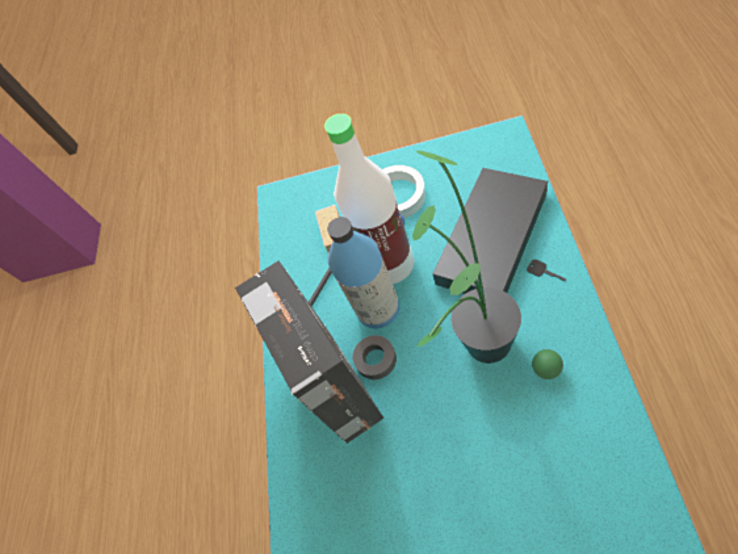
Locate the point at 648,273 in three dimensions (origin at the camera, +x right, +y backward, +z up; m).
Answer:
(0.888, -1.699, 0.010)

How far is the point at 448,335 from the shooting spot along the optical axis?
0.778 meters

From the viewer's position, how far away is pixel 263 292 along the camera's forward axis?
629 millimetres

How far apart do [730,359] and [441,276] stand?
1.197 meters

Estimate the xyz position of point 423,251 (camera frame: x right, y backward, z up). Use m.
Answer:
(0.087, -0.861, 0.041)

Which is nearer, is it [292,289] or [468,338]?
[292,289]

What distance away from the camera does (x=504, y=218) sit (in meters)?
0.815

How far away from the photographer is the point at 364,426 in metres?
0.719

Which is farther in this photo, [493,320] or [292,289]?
[493,320]

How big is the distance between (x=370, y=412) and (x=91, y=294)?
187.5 centimetres

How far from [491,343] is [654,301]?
1219 mm

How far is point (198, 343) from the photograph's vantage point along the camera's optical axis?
6.444 ft

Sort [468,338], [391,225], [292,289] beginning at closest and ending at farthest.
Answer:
[292,289], [468,338], [391,225]

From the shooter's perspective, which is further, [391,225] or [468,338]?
[391,225]

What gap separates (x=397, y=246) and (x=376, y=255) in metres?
0.090

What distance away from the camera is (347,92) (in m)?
2.468

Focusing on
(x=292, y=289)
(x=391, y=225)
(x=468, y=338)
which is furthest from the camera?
(x=391, y=225)

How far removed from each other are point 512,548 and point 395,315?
34.2cm

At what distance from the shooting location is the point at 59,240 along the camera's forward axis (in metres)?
2.132

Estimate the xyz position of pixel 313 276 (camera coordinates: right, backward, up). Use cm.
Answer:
(-9.1, -88.6, 0.1)

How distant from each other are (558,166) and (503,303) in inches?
57.83

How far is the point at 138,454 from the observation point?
1.796 m

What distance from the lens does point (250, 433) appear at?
1741 mm
